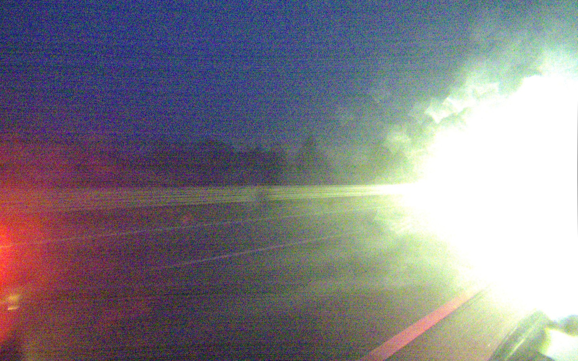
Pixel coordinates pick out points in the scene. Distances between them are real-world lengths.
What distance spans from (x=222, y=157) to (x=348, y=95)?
71028 mm

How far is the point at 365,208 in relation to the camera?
48.0 feet

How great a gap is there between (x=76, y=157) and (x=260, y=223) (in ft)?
24.9

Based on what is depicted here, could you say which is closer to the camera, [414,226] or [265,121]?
[265,121]

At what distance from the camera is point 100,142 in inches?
94.4

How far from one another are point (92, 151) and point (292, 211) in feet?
36.9

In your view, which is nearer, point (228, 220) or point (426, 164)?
point (228, 220)

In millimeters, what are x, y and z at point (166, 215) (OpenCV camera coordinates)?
(-4630, 1439, 11617)

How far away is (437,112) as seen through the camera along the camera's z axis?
8.32 ft

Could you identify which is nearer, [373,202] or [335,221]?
[335,221]

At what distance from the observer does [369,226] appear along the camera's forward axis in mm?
9321

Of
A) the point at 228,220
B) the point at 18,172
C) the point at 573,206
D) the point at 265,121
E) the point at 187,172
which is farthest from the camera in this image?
the point at 187,172

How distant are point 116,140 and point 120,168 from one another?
43.0 m

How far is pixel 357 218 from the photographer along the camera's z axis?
10.9 metres

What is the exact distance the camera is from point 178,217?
38.4ft

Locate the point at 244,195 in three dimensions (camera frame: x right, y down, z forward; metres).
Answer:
(-1.96, 0.88, 14.46)

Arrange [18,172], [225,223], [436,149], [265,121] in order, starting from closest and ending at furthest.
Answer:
[265,121] → [18,172] → [225,223] → [436,149]

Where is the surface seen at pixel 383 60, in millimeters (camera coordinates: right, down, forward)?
(353, -403, 1072)

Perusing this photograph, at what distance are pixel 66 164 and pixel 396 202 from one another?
18270 millimetres

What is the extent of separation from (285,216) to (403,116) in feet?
30.2

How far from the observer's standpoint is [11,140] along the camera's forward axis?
2.18 meters

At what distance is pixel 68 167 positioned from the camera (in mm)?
2382

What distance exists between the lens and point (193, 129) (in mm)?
2385
